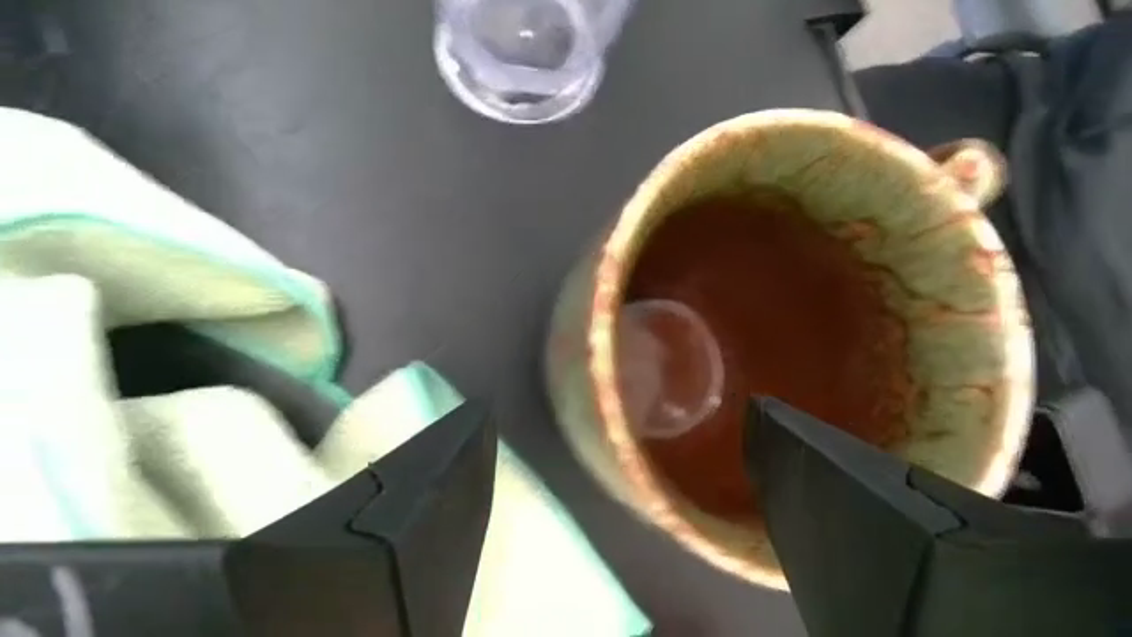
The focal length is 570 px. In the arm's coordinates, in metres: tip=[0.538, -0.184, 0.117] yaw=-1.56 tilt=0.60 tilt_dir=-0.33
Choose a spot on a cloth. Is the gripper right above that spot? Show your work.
Cloth: pixel (128, 469)
Going straight down, the gripper lands at: (623, 424)
Gap right in the image ~ -0.105 m
Gap up in the image ~ -0.010 m
Image right, in the arm's axes = (cos(yaw), sin(yaw)) = (cos(-1.56), sin(-1.56)) = (0.011, -1.000)
Image up, in the arm's axes = (-sin(yaw), cos(yaw)) = (1.000, 0.011)
Move = gap right * image right + gap up * image up = -0.105 * (0.011, -1.000) + (-0.010) * (1.000, 0.011) = (-0.011, 0.105) m
Goal = tip + move = (0.538, -0.184) + (-0.011, 0.105) = (0.527, -0.079) m
Distance to move = sqrt((-0.011)**2 + 0.105**2) = 0.106 m
Lined up (within 0.02 m)? 0.106 >= 0.02, so no
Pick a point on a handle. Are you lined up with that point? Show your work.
Handle: pixel (968, 158)
Going straight down, the gripper lands at: (623, 424)
Gap right in the image ~ 0.100 m
Gap up in the image ~ 0.070 m
Image right, in the arm's axes = (cos(yaw), sin(yaw)) = (cos(-1.56), sin(-1.56)) = (0.011, -1.000)
Image up, in the arm's axes = (-sin(yaw), cos(yaw)) = (1.000, 0.011)
Move = gap right * image right + gap up * image up = 0.100 * (0.011, -1.000) + 0.070 * (1.000, 0.011) = (0.071, -0.099) m
Goal = tip + move = (0.538, -0.184) + (0.071, -0.099) = (0.609, -0.283) m
Distance to move = sqrt(0.071**2 + (-0.099)**2) = 0.122 m
Lined up (within 0.02 m)? 0.122 >= 0.02, so no
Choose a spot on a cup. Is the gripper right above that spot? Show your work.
Cup: pixel (807, 229)
Going straight down, the gripper lands at: (623, 424)
Gap right in the image ~ 0.065 m
Gap up in the image ~ 0.055 m
Image right, in the arm's axes = (cos(yaw), sin(yaw)) = (cos(-1.56), sin(-1.56)) = (0.011, -1.000)
Image up, in the arm's axes = (-sin(yaw), cos(yaw)) = (1.000, 0.011)
Move = gap right * image right + gap up * image up = 0.065 * (0.011, -1.000) + 0.055 * (1.000, 0.011) = (0.056, -0.064) m
Goal = tip + move = (0.538, -0.184) + (0.056, -0.064) = (0.594, -0.248) m
Distance to move = sqrt(0.056**2 + (-0.064)**2) = 0.085 m
Lined up (within 0.02 m)? 0.085 >= 0.02, so no
